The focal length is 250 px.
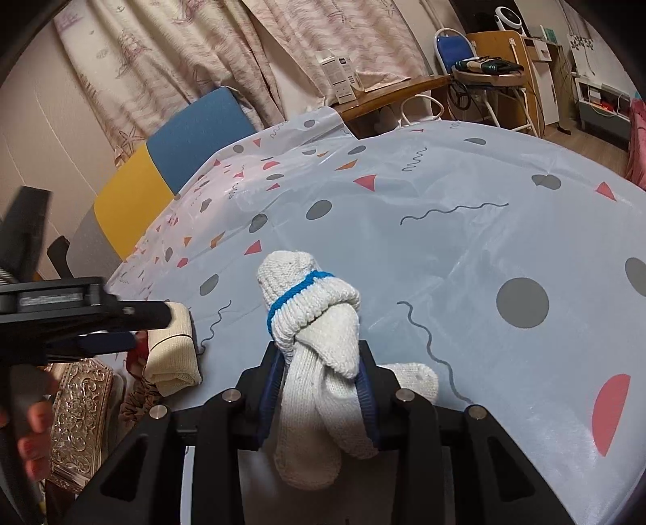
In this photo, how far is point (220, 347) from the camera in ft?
0.62

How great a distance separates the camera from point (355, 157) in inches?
13.02

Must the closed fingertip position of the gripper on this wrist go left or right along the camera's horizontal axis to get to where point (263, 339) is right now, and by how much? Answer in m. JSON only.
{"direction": "left", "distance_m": 0.040}

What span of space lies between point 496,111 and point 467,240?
5.550 feet

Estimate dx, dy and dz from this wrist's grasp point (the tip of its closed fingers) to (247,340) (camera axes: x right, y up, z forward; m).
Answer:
(-0.054, -0.008, 0.051)

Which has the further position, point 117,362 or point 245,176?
point 245,176

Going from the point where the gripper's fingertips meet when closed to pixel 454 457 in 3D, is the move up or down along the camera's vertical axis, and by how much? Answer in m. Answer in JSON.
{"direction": "down", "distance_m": 0.021}

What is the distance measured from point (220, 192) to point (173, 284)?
18.5 centimetres

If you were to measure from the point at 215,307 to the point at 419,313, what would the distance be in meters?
0.19

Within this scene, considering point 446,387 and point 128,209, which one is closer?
point 446,387

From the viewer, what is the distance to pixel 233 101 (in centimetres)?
70.8

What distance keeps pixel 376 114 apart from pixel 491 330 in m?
0.86

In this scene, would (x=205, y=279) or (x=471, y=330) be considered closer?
(x=471, y=330)

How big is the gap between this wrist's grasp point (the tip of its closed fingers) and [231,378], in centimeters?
7.7

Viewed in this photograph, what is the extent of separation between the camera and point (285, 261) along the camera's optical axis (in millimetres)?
127

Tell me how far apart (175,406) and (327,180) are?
307 millimetres

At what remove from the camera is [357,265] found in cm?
17.7

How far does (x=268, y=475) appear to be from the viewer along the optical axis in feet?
0.33

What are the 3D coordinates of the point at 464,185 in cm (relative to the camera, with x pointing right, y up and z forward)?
(12.9, 8.5, 17.8)

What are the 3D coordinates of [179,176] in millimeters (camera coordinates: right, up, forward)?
(-509, 392, 757)

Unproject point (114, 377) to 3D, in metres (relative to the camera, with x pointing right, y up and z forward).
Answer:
(-0.259, -0.121, 0.220)

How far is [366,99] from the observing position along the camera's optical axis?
0.61 m

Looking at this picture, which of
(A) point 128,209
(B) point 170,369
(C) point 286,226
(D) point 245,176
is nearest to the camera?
(B) point 170,369

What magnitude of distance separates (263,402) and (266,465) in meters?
0.06

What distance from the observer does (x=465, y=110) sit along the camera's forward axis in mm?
957

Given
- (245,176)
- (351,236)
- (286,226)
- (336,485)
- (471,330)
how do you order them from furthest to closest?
1. (245,176)
2. (286,226)
3. (351,236)
4. (471,330)
5. (336,485)

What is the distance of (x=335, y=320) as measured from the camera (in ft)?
0.34
